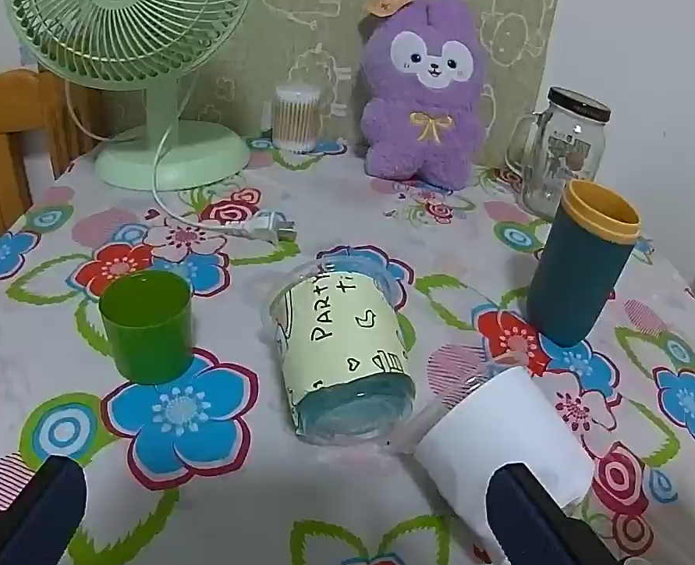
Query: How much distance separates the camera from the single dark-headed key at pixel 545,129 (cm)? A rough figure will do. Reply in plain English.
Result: There isn't a single dark-headed key in this view.
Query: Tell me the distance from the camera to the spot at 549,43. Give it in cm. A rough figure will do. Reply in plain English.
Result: I'd estimate 53 cm.
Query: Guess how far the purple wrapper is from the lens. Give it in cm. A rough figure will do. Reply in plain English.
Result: I can't spot any purple wrapper.
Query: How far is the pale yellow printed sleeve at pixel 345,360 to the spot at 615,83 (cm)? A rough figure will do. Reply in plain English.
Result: Looks like 60 cm.
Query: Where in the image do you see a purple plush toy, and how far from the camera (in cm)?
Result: 427,81, 47 cm
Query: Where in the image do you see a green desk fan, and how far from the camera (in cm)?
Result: 132,11, 31 cm
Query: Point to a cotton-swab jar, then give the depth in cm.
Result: 296,115, 53 cm
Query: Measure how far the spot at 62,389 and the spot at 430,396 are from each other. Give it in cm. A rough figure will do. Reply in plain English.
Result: Close to 22 cm.
